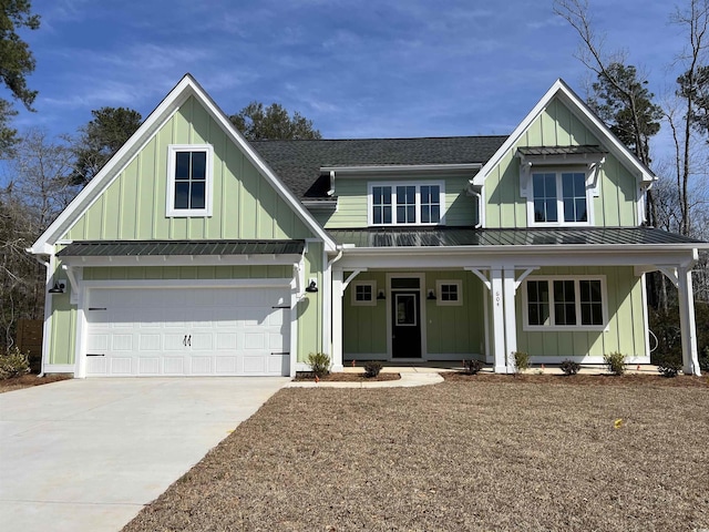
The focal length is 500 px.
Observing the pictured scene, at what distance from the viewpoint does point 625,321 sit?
45.4ft

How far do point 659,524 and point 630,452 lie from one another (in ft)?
6.63

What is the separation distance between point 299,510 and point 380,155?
45.2 ft

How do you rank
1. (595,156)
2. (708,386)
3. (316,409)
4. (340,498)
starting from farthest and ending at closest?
(595,156) > (708,386) > (316,409) > (340,498)

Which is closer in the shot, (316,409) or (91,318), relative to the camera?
(316,409)

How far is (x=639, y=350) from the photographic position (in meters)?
13.8

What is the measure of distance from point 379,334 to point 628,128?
2020 cm

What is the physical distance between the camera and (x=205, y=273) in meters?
11.9

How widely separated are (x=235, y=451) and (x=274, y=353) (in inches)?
245

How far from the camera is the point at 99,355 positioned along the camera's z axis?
11906 mm

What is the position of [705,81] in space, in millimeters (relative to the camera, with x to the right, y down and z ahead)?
(16272, -8560, 23297)

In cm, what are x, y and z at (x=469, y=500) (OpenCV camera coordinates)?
(96, 196, 420)

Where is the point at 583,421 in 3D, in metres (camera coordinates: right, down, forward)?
(3.24, 2.21, 7.12)

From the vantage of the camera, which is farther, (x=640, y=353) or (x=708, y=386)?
(x=640, y=353)

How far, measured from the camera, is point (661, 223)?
31.1 meters

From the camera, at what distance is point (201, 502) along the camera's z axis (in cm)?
416

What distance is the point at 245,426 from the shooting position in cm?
680

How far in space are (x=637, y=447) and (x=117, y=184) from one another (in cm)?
1175

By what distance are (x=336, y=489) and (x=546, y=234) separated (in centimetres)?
1079

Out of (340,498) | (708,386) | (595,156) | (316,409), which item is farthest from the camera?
(595,156)

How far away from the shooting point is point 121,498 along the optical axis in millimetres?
4359

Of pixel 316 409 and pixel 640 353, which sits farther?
pixel 640 353

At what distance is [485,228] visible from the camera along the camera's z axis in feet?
46.1
